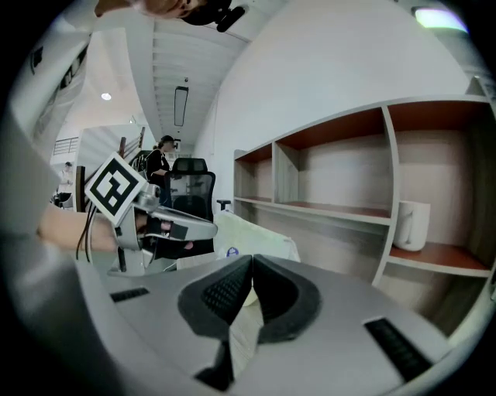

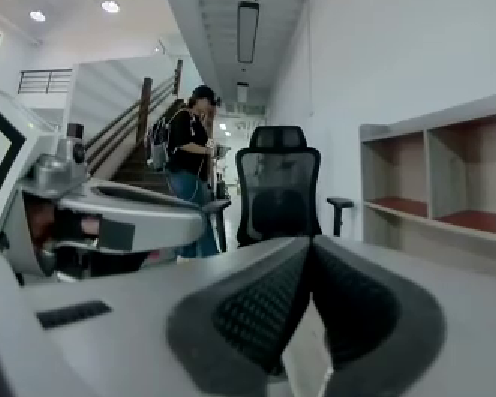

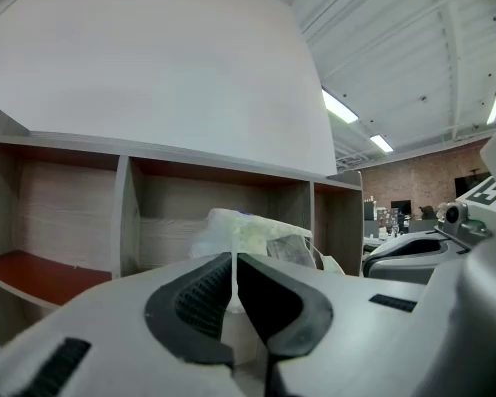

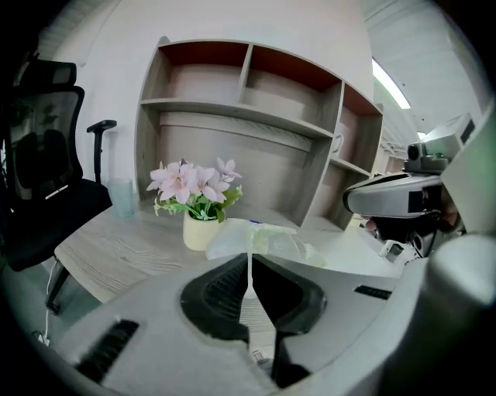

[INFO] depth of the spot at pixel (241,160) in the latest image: 44 cm
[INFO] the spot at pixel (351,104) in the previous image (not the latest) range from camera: 202 cm
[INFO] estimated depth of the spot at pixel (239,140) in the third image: 35 cm
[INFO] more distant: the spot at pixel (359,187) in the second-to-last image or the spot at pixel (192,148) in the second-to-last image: the spot at pixel (359,187) in the second-to-last image
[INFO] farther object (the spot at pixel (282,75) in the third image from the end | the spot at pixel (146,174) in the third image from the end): the spot at pixel (146,174) in the third image from the end
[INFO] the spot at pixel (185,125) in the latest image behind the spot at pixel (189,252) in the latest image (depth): 14 cm
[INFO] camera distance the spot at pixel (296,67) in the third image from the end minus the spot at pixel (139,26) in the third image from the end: -94 cm
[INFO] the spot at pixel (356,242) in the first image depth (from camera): 26 cm
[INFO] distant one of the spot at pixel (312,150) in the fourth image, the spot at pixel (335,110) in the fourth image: the spot at pixel (312,150) in the fourth image
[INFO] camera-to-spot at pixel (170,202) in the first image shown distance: 97 cm
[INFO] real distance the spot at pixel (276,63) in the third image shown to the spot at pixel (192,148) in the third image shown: 50 cm
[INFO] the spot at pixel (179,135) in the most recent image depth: 38 cm
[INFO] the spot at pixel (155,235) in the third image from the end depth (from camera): 17 cm
